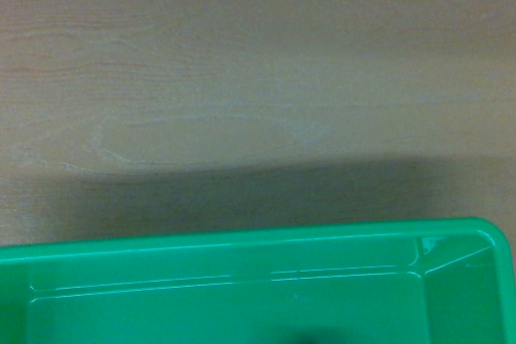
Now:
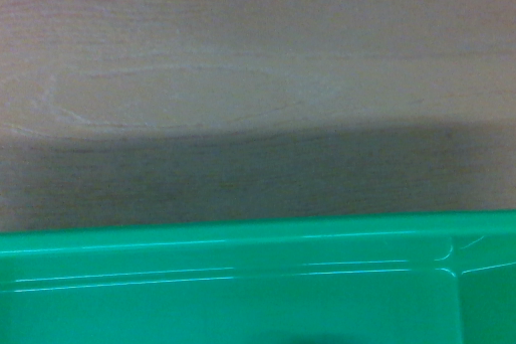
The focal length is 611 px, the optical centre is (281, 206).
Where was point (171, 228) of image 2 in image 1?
[203, 235]
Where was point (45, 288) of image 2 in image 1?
[93, 293]
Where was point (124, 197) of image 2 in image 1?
[156, 220]
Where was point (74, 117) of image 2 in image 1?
[116, 157]
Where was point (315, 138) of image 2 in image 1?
[308, 170]
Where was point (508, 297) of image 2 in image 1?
[458, 288]
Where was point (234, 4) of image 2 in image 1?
[242, 67]
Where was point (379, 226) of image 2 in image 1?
[356, 231]
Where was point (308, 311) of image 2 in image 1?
[305, 308]
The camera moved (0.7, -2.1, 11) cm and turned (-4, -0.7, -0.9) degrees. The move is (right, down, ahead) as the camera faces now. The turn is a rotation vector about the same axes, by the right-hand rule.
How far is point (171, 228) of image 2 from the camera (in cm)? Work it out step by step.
Match in image 1: (203, 235)
Lens distortion: small
Corrected for the turn = (203, 235) rotated by (4, 0.7, 0.9) degrees = (211, 191)
Parallax in x = 211 - 171 = 40 px
Pixels from centre = 211 - 281 = -70 px
Depth = (focal length · move right - pixels from centre · move ahead) / parallax = (611 · 0.7 - (-70) · 11) / 40 = (427.7 - (-770)) / 40 = 1197.7 / 40 = 29.9 cm
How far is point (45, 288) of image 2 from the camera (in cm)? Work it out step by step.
Match in image 1: (93, 293)
Lens distortion: small
Corrected for the turn = (93, 293) rotated by (4, 0.7, 0.9) degrees = (101, 247)
Parallax in x = 101 - 45 = 56 px
Pixels from centre = 101 - 281 = -180 px
Depth = (focal length · move right - pixels from centre · move ahead) / parallax = (611 · 0.7 - (-180) · 11) / 56 = (427.7 - (-1980)) / 56 = 2407.7 / 56 = 43.0 cm
